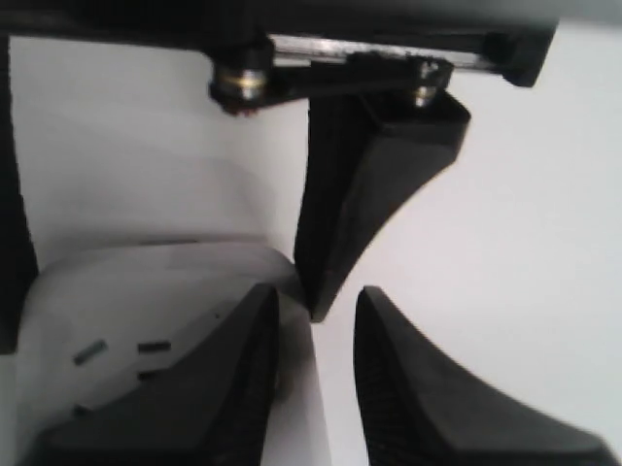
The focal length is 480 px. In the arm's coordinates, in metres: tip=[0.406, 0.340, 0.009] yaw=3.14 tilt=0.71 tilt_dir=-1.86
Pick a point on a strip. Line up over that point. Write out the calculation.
Strip: pixel (154, 347)
Where the gripper would land: (316, 348)
Offset right in the image ≈ -0.039 m
Offset up in the image ≈ -0.001 m
Image right, in the arm's axes = (cos(yaw), sin(yaw)) = (cos(3.14), sin(3.14)) = (-1.000, 0.002)
Image up, in the arm's axes = (-sin(yaw), cos(yaw)) = (-0.002, -1.000)
Move = offset right × image right + offset up × image up = -0.039 × (-1.000, 0.002) + (-0.001) × (-0.002, -1.000) = (0.039, 0.001) m
Target = tip + move = (0.406, 0.340) + (0.039, 0.001) = (0.445, 0.341) m
Length of the move = √(0.039² + 0.001²) = 0.039 m
Lined up to begin with (within 0.02 m)? 0.039 ≥ 0.02, so no
